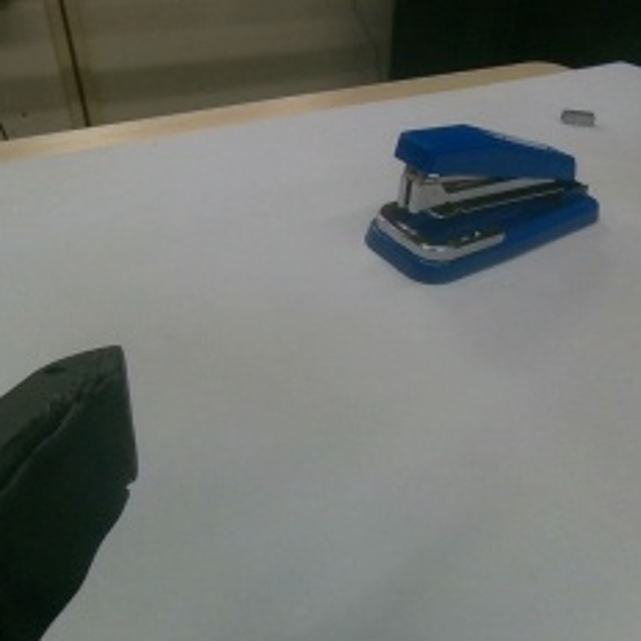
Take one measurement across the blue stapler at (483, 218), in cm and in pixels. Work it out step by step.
Real size ≈ 6.6 cm
Endpoints: (469, 271), (505, 137)
Size in pixels = sqrt((505 - 469)^2 + (271 - 137)^2) = 139 px
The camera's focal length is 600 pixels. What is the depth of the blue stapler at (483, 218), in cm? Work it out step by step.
Depth = focal length * real size / size in pixels = 600 * 6.6 / 139 = 28.5 cm
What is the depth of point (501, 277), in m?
0.289
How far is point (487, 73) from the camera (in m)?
0.653
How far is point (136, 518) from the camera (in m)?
0.178
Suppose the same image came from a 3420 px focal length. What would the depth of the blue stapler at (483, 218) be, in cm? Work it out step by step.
Depth = focal length * real size / size in pixels = 3420 * 6.6 / 139 = 162.4 cm
